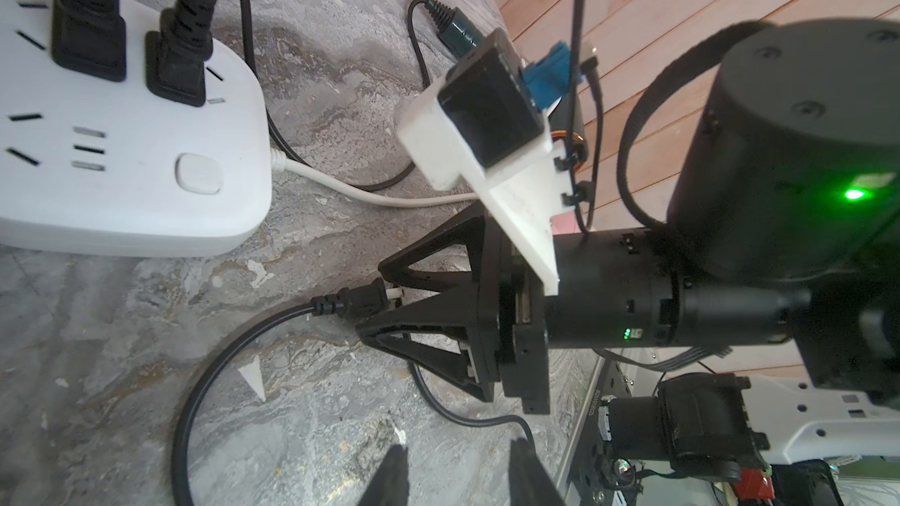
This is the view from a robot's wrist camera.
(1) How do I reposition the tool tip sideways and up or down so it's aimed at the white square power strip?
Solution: The gripper is lined up with the white square power strip once it moves 12 centimeters to the left and 6 centimeters up.
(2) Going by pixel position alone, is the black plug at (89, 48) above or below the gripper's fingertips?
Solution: The black plug at (89, 48) appears above the gripper's fingertips in the camera image.
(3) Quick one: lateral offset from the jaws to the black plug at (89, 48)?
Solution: The horizontal offset in the image from the tool tip to the black plug at (89, 48) is 13 centimeters to the left.
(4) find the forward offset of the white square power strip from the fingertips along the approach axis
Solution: The approach-axis offset between the TCP and the white square power strip is 6 centimeters.
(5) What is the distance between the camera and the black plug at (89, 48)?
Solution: Looking through the camera, the black plug at (89, 48) is about 12 centimeters away.
